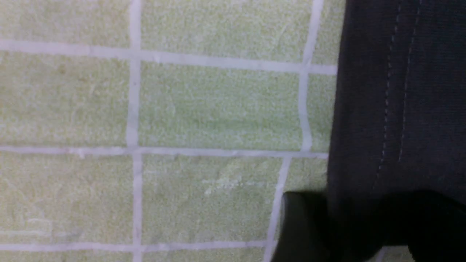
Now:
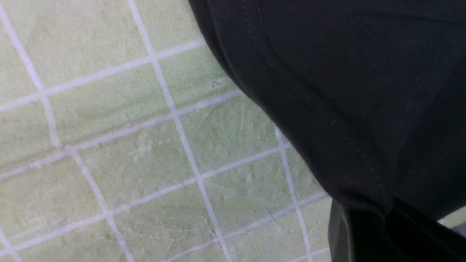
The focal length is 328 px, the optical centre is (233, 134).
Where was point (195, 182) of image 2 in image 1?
[262, 246]
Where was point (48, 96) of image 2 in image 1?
[142, 62]
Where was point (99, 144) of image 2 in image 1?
[176, 155]
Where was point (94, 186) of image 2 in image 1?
[137, 206]
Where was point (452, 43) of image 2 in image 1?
out of view
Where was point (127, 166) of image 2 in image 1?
[193, 197]
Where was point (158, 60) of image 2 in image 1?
[309, 75]
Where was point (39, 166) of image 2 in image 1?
[81, 155]
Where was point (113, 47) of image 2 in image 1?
[263, 32]
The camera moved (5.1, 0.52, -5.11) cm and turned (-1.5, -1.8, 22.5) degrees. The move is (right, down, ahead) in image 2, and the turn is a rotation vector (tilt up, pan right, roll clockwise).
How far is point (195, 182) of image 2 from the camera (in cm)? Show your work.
Same point in image 1: (262, 246)
Lens distortion: small
With the camera's turn undone = (262, 246) rotated by (1.5, 1.8, -22.5) degrees = (311, 216)
Shift in x = 311 - 195 = 116 px
Pixels from centre = 311 - 233 = 78 px
Depth = (focal length · move right - pixels from centre · move ahead) / shift = (328 · 5.1 - 78 · (-5.11)) / 116 = (1672.8 - (-398.58)) / 116 = 2071.38 / 116 = 17.9 cm
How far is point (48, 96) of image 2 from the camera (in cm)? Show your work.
Same point in image 1: (142, 62)
Lens distortion: small
With the camera's turn undone = (142, 62) rotated by (1.5, 1.8, -22.5) degrees = (130, 92)
Shift in x = 130 - 48 = 82 px
Pixels from centre = 130 - 233 = -103 px
Depth = (focal length · move right - pixels from centre · move ahead) / shift = (328 · 5.1 - (-103) · (-5.11)) / 82 = (1672.8 - 526.33) / 82 = 1146.47 / 82 = 14.0 cm
